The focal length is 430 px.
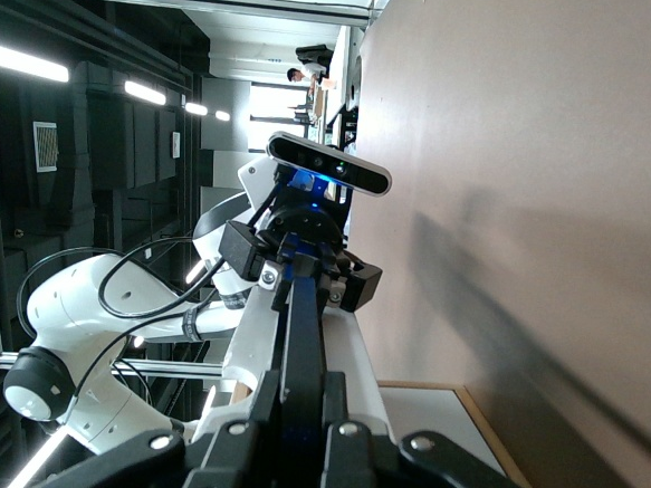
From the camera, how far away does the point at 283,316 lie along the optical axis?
0.819ft

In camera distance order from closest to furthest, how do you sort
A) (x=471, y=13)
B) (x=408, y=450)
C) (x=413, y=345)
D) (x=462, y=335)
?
(x=408, y=450)
(x=462, y=335)
(x=471, y=13)
(x=413, y=345)

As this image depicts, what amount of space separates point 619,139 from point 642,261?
66 mm

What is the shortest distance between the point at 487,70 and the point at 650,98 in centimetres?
21.1

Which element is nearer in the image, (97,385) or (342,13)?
(97,385)

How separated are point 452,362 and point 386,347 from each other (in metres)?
0.313

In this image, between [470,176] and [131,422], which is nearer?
[470,176]

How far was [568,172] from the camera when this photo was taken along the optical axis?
0.855ft

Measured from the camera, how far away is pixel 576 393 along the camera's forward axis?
241 millimetres

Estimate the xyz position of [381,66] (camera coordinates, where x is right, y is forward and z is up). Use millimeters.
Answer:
(127, 974, 405)

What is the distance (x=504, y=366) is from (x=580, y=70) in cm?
21.2

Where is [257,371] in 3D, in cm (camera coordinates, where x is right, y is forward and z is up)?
(-3.3, 21.2, -6.2)

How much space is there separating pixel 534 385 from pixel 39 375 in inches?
25.83

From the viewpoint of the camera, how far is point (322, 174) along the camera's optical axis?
32.0 centimetres

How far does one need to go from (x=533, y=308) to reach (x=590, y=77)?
0.149 meters

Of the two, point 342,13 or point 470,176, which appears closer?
point 470,176

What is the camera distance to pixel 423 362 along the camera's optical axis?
20.90 inches

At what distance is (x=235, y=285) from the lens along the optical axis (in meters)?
0.468

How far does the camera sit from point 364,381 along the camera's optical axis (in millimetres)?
207

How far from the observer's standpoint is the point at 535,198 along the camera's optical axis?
0.974 feet

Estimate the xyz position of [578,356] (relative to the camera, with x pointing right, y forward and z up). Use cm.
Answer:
(14.4, 24.1, -6.4)

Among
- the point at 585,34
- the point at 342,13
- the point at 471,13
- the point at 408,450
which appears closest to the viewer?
the point at 408,450

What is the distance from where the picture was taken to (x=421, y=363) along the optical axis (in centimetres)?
53.6
